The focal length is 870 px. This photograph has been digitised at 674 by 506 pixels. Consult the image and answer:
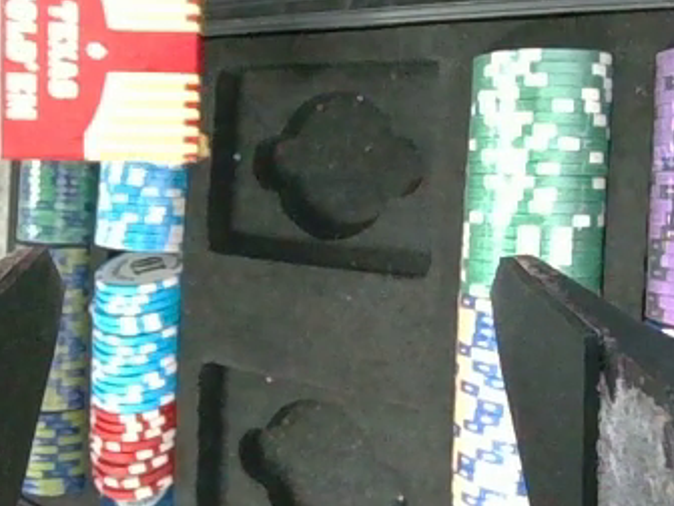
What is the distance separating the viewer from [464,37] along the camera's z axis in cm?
25.4

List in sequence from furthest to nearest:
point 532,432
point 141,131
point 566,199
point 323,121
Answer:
point 323,121
point 141,131
point 566,199
point 532,432

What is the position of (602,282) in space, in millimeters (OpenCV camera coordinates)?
(71, 7, 237)

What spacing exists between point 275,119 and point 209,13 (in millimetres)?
46

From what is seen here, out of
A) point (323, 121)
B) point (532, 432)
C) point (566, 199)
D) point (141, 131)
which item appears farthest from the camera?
point (323, 121)

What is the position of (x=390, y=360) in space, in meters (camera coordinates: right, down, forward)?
(0.016, 0.033, 0.275)

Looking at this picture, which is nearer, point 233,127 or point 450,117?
point 450,117

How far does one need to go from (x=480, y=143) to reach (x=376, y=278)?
0.195 feet

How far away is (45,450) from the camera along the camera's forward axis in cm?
35.7

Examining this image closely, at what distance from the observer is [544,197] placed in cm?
22.8

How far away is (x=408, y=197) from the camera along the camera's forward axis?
285 millimetres

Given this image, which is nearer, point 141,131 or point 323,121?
point 141,131

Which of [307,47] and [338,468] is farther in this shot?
[338,468]

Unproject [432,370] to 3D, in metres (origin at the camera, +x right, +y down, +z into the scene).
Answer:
(0.028, 0.035, 0.267)

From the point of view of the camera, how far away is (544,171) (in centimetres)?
22.8

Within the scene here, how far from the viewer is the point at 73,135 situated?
9.92 inches

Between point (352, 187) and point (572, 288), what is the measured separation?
0.186m

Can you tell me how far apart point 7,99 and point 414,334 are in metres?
0.140

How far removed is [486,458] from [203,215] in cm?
13.5

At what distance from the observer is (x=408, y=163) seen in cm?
28.8

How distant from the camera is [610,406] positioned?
0.095 metres

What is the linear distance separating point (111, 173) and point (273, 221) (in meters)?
0.064

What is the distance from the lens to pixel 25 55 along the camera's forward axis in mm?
245
